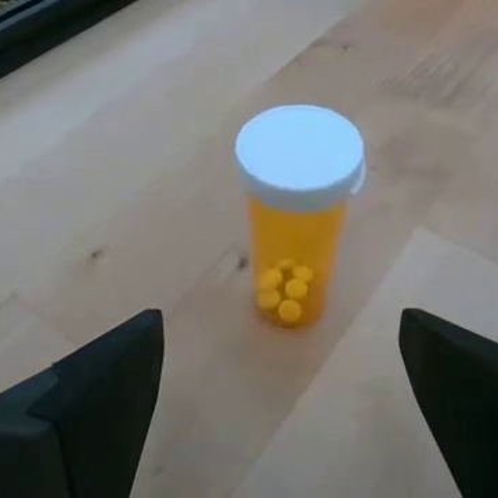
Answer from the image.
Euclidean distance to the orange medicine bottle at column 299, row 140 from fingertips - 46 mm
